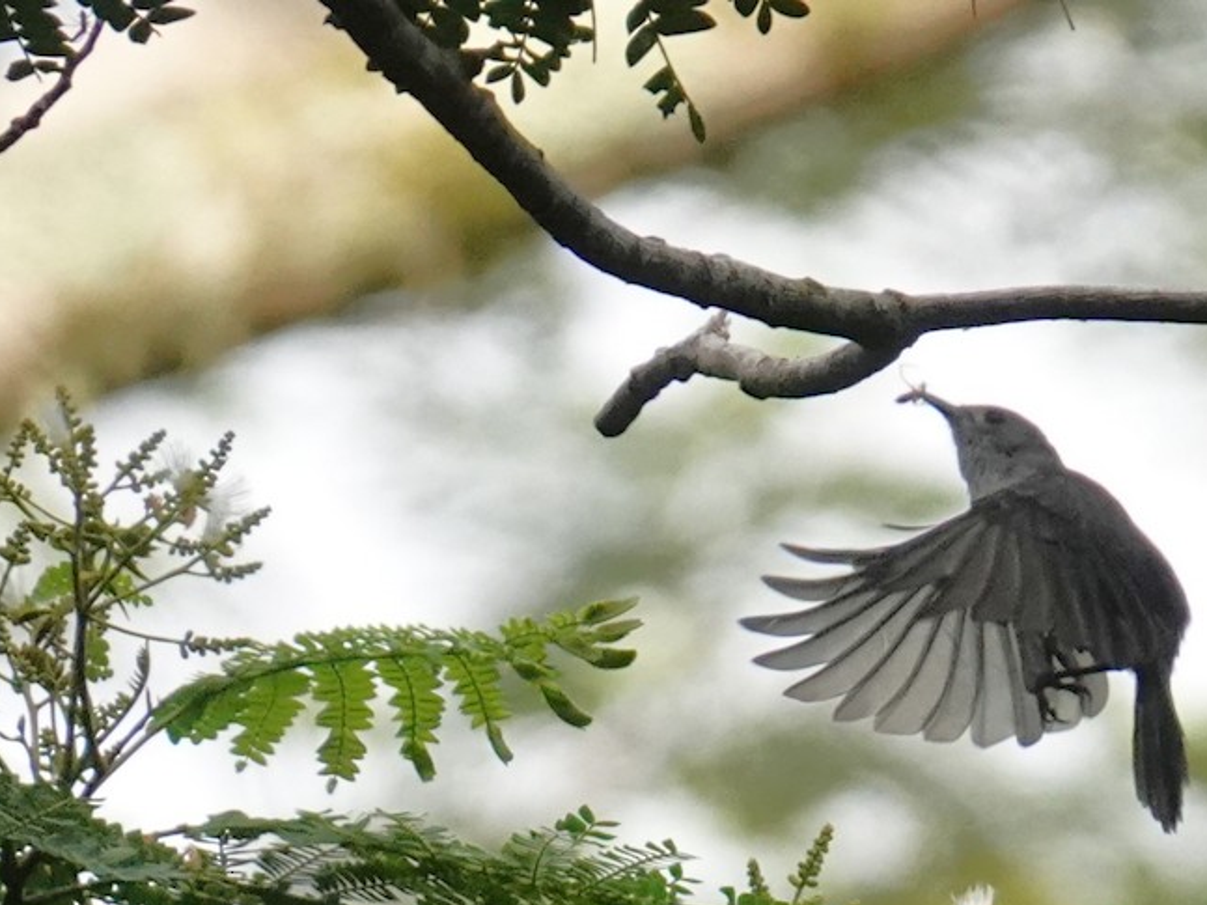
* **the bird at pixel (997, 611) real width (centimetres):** 11.9
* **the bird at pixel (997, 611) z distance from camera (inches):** 34.8
